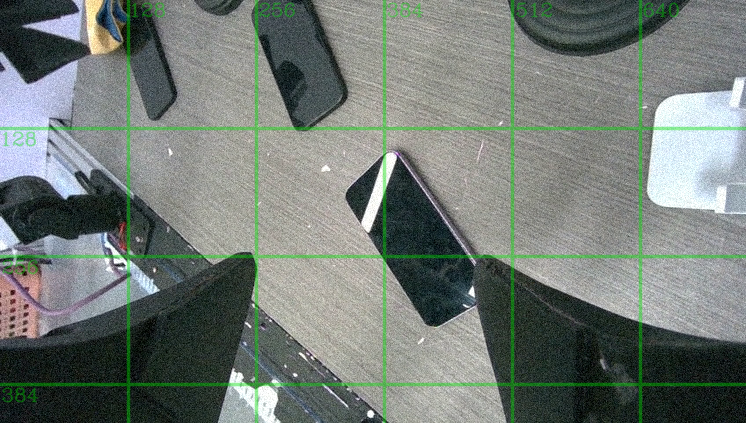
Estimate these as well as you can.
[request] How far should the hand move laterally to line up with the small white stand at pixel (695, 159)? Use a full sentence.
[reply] The lateral shift required before the jaws line up with the small white stand at pixel (695, 159) is 19.2 cm to the right.
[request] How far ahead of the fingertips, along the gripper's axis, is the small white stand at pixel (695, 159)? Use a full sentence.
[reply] The gripper's remaining advance to be level with the small white stand at pixel (695, 159) is 8.2 cm.
